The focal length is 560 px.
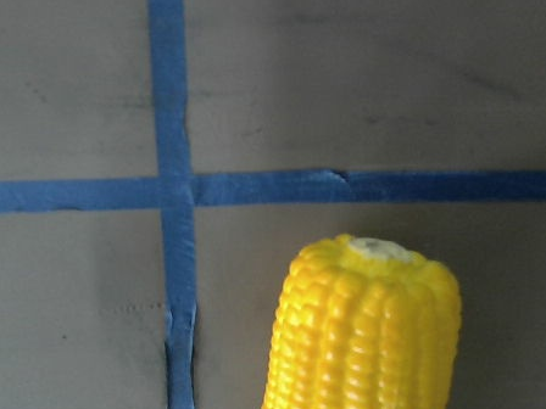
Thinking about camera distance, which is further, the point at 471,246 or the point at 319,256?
the point at 471,246

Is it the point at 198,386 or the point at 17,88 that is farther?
the point at 198,386

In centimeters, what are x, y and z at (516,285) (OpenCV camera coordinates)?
(8.1, 2.7, 19.0)

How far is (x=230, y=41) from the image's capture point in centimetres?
16.7

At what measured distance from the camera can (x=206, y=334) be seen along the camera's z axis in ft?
0.61

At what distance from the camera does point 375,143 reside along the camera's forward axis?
0.18m

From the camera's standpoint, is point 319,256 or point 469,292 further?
point 469,292

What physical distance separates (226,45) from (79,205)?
66mm

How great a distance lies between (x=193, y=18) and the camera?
0.16m

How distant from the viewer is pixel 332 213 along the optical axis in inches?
7.11

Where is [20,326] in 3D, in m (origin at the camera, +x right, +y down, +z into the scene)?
(-0.084, 0.041, 0.183)

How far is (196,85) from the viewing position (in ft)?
0.55

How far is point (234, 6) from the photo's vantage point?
164 millimetres

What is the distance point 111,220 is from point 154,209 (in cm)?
1.4

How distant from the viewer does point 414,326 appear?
5.72 inches

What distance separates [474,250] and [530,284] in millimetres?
24

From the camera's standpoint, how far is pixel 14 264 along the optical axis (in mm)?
178

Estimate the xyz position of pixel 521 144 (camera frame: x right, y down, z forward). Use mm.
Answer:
(77, -19, 179)

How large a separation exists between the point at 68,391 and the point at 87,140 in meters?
0.09

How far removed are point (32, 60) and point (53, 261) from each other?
0.06 m

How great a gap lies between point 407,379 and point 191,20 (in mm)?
116
